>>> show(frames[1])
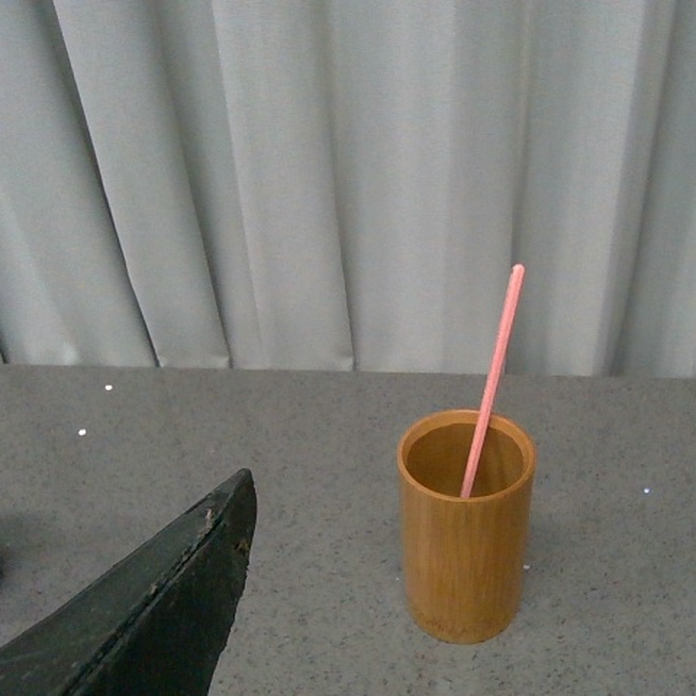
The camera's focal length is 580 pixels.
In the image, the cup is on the right.
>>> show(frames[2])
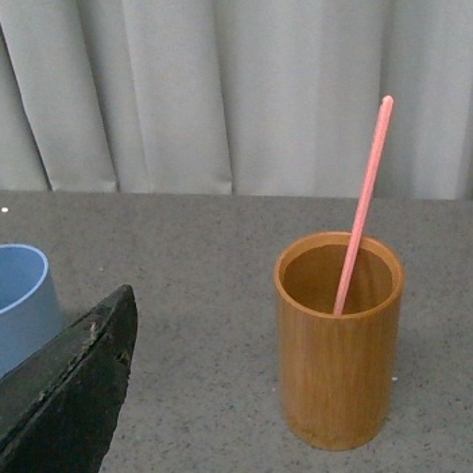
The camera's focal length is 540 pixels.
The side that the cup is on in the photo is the right.
